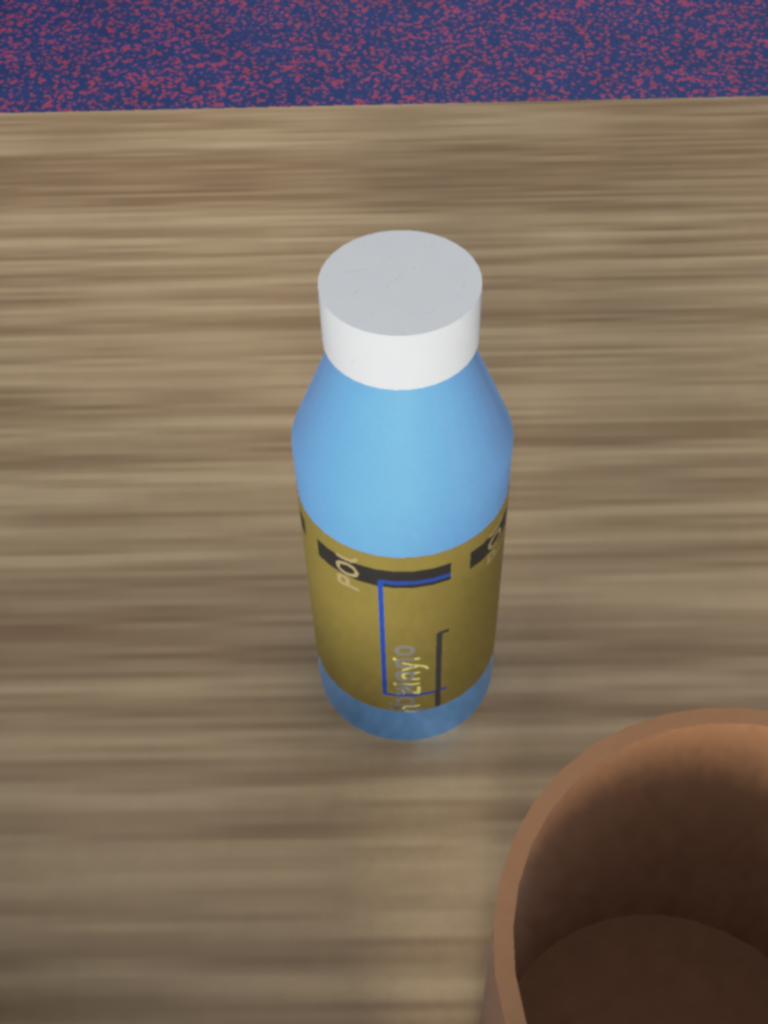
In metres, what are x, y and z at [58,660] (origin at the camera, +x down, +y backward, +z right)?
(0.040, -0.314, -0.089)

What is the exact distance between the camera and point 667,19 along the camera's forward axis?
1.82 meters

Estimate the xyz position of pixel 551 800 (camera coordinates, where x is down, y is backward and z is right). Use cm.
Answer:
(4.7, -18.6, 2.7)

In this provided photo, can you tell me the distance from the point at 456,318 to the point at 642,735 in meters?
0.08

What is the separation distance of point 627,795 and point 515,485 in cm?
15.3

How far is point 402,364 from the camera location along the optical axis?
206 millimetres

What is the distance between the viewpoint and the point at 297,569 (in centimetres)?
33.2

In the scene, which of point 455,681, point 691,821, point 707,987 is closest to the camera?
point 691,821

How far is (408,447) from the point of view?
8.60 inches

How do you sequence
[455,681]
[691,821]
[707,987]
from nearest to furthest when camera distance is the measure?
[691,821] → [707,987] → [455,681]

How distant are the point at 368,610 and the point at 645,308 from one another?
19.8cm

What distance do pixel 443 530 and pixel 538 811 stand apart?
66 millimetres

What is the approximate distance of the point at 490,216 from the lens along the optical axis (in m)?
0.44

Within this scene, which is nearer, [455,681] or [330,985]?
[330,985]

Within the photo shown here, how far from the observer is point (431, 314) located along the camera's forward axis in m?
0.20

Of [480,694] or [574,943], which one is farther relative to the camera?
[480,694]

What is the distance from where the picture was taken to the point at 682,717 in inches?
7.67

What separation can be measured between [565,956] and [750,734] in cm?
8.8

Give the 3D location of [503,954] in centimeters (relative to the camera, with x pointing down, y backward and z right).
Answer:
(6.6, -17.0, 1.8)

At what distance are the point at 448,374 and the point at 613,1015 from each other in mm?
144

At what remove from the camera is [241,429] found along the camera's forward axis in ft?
1.21

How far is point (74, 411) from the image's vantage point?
374 mm
